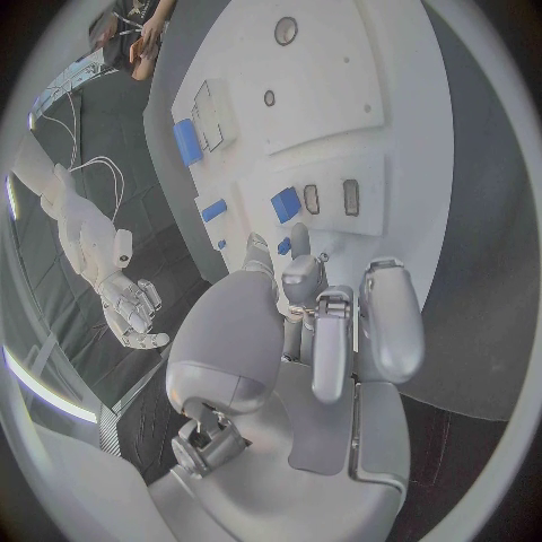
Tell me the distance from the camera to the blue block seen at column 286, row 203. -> 0.133 m
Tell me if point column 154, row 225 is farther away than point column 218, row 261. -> Yes
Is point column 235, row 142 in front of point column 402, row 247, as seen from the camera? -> No
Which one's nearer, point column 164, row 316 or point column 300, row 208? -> Point column 300, row 208
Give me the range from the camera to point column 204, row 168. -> 0.238 m
